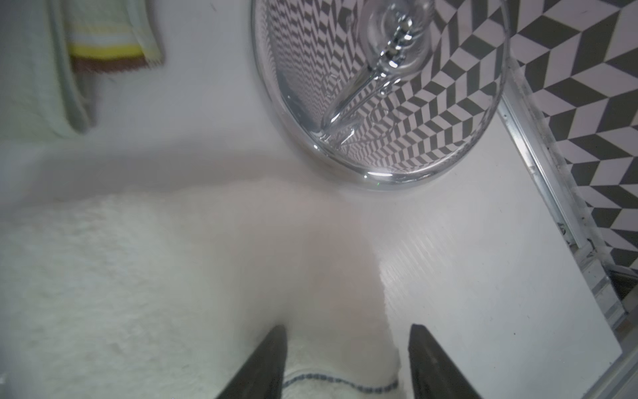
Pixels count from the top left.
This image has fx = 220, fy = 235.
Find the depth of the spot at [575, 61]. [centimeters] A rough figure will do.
19
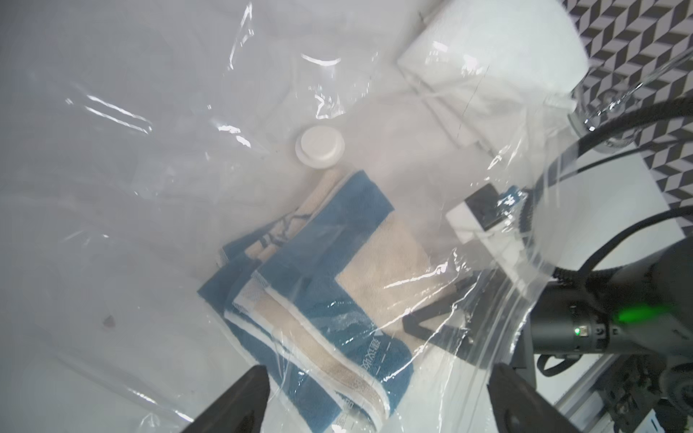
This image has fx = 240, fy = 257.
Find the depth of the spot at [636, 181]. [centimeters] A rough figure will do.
43
